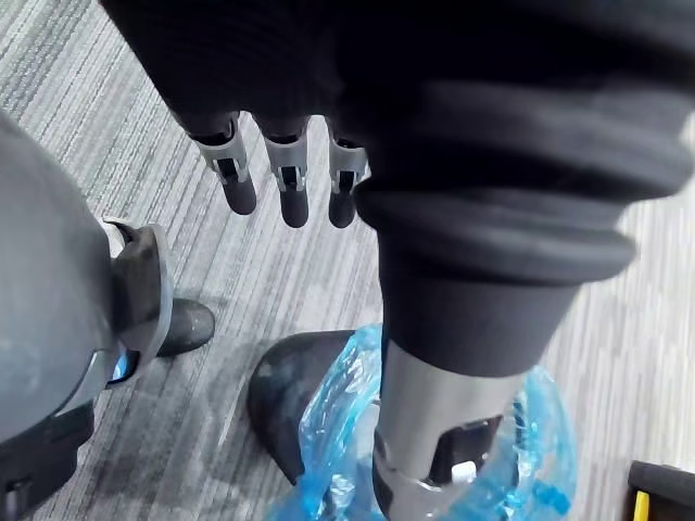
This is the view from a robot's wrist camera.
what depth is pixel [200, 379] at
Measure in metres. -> About 0.417 metres from the camera.
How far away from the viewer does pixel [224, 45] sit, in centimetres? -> Looks like 6.4 centimetres.
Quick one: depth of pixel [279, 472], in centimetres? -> That's 45.8 centimetres.
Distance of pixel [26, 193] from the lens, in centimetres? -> It's roughly 10.7 centimetres from the lens.
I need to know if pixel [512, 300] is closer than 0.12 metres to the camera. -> yes
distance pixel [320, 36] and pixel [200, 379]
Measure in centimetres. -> I get 44.7 centimetres.
